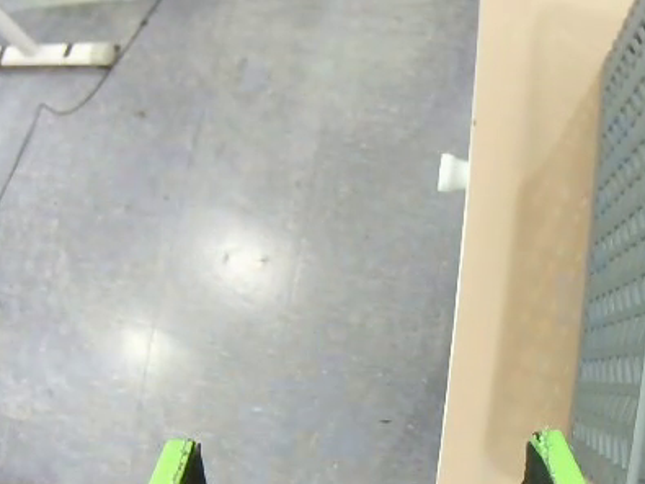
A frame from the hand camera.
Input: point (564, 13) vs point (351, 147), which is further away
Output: Point (351, 147).
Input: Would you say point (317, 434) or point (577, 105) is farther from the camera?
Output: Point (317, 434).
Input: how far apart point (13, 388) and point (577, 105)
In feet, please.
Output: Around 4.3 feet.
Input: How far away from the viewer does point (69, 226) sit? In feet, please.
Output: Around 4.2 feet.
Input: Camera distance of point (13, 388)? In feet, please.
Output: Around 4.1 feet.
